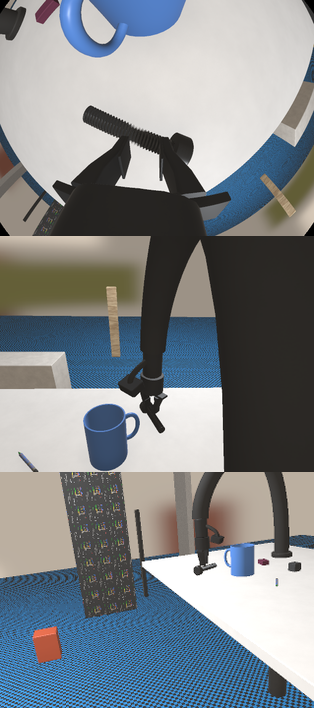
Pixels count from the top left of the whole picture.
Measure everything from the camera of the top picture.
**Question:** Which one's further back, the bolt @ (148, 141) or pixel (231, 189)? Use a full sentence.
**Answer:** Comparing the bolt @ (148, 141) with pixel (231, 189), the object at greater depth is pixel (231, 189).

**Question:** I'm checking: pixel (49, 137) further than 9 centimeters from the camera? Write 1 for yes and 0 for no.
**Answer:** 1

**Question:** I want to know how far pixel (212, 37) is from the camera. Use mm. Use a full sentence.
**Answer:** The estimated depth of pixel (212, 37) from the camera is 101 millimeters.

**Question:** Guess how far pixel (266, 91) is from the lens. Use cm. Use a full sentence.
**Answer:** Seen from the camera, pixel (266, 91) lies at a depth of 11.7 centimeters.

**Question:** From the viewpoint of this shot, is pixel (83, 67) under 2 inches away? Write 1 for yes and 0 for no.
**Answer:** 0

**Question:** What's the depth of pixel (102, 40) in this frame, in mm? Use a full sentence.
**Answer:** Looking through the camera, pixel (102, 40) is about 103 millimeters away.

